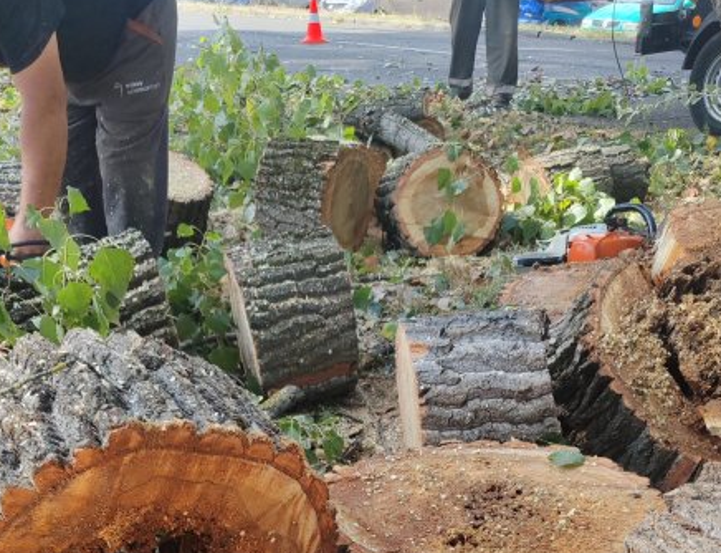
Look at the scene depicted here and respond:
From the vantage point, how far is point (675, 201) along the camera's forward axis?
562cm

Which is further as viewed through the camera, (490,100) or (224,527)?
(490,100)

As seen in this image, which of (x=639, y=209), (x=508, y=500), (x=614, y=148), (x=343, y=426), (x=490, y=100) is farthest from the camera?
(x=490, y=100)

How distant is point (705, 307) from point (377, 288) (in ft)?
6.20

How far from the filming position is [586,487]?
84.1 inches

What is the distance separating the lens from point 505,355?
2.63 metres

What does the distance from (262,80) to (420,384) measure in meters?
4.29

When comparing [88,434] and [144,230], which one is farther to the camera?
[144,230]

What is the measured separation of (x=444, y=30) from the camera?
55.6 feet

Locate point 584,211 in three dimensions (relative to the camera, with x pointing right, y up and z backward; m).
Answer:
(1.13, 0.33, -4.93)

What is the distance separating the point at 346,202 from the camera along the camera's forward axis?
4930mm

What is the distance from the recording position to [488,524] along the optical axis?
2.01 meters

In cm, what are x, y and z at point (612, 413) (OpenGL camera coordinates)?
(67, -36, -259)

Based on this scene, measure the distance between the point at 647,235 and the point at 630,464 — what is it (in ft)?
6.51

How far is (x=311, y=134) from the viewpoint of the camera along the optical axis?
5.88 metres

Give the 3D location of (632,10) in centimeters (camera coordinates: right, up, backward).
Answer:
(422, 413, -1524)

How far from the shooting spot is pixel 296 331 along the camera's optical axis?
333 centimetres

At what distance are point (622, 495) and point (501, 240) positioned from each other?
2953mm

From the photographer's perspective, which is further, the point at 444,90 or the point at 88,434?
the point at 444,90

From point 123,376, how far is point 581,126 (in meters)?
6.51

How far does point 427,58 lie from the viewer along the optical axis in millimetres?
12834

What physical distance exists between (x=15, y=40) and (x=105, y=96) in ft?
2.96

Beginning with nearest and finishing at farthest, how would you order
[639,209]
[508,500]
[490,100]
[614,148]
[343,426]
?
[508,500], [343,426], [639,209], [614,148], [490,100]
